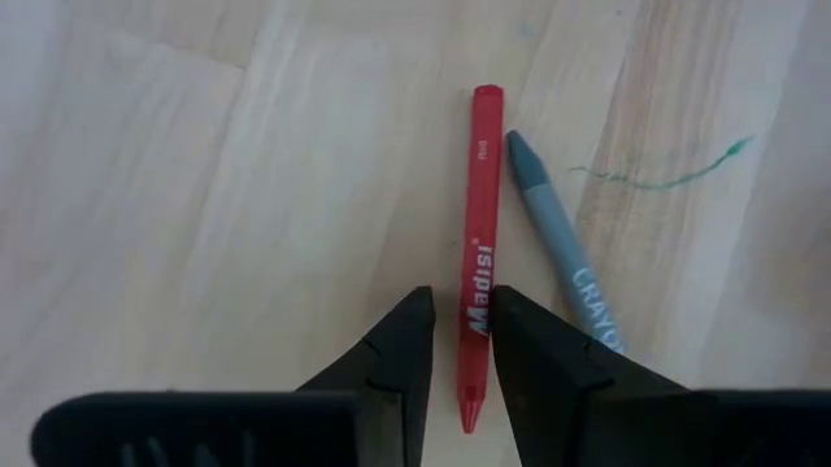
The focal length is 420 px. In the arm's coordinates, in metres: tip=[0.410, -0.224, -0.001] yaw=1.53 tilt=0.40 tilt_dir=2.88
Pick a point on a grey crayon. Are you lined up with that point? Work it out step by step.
Grey crayon: at (558, 247)
Where the gripper would land: (458, 311)
Error right in the picture ≈ 0.024 m
Error up in the picture ≈ 0.016 m
Picture right, in the arm's axes = (cos(yaw), sin(yaw)) = (cos(1.53), sin(1.53)) = (0.041, 0.999)
Picture up, in the arm's axes = (-sin(yaw), cos(yaw)) = (-0.999, 0.041)
Move = error right × picture right + error up × picture up = 0.024 × (0.041, 0.999) + 0.016 × (-0.999, 0.041) = (-0.015, 0.025) m
Goal = tip + move = (0.410, -0.224) + (-0.015, 0.025) = (0.395, -0.199) m
Length of the move = √((-0.015)² + 0.025²) = 0.029 m
Lined up (within 0.02 m)? 0.029 ≥ 0.02, so no
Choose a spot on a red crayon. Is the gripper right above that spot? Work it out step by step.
Red crayon: at (483, 195)
Where the gripper would land: (458, 311)
Error right in the picture ≈ 0.005 m
Error up in the picture ≈ 0.028 m
Picture right, in the arm's axes = (cos(yaw), sin(yaw)) = (cos(1.53), sin(1.53)) = (0.041, 0.999)
Picture up, in the arm's axes = (-sin(yaw), cos(yaw)) = (-0.999, 0.041)
Move = error right × picture right + error up × picture up = 0.005 × (0.041, 0.999) + 0.028 × (-0.999, 0.041) = (-0.028, 0.006) m
Goal = tip + move = (0.410, -0.224) + (-0.028, 0.006) = (0.382, -0.218) m
Length of the move = √((-0.028)² + 0.006²) = 0.029 m
Lined up (within 0.02 m)? 0.029 ≥ 0.02, so no
